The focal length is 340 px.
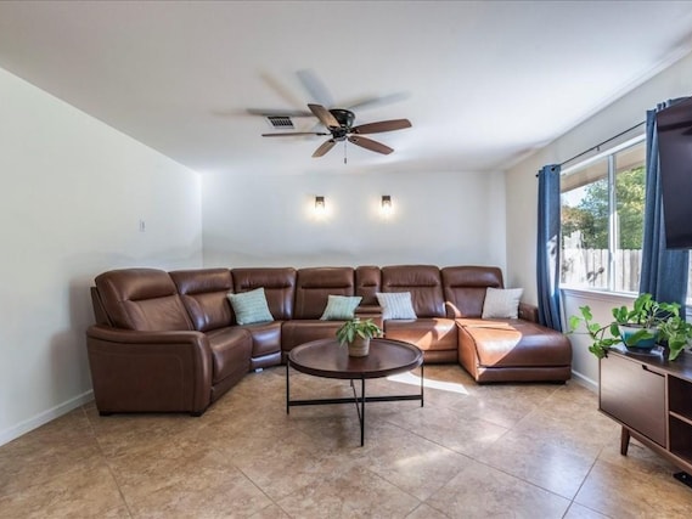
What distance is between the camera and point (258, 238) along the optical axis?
5.25 metres

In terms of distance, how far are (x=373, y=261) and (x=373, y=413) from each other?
282 cm

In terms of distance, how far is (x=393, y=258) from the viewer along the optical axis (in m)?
5.13

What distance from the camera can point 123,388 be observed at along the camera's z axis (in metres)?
2.64

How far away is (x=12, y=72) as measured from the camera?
2.39 meters

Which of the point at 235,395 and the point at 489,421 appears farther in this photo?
the point at 235,395

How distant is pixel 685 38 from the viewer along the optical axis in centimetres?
185

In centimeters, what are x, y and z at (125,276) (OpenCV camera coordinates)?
(-188, 15, 298)

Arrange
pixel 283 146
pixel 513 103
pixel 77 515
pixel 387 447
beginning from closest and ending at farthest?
pixel 77 515 → pixel 387 447 → pixel 513 103 → pixel 283 146

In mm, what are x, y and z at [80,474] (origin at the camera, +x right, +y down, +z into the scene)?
(-1490, 1214, 1973)

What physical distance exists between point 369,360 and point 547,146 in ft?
10.4

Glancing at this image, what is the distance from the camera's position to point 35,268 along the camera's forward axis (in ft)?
8.48

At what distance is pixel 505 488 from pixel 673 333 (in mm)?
1211

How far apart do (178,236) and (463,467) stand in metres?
4.18

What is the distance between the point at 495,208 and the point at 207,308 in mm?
4157

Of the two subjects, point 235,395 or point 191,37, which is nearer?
point 191,37

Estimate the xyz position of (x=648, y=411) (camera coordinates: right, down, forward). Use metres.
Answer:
(1.60, 0.80, 1.72)

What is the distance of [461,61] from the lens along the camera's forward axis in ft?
6.99

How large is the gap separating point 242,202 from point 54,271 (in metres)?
2.76

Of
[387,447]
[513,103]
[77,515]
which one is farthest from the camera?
[513,103]

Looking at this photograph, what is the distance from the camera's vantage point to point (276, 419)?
255 cm

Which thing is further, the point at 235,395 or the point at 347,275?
the point at 347,275

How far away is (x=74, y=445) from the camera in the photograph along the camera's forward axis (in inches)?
89.8
